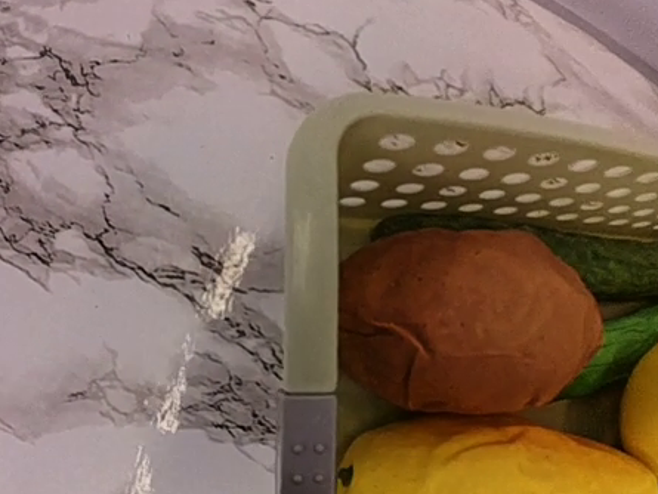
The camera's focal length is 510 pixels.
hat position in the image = not in view
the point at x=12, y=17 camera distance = 0.180 meters
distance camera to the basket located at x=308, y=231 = 0.098 meters
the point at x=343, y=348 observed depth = 0.138 meters
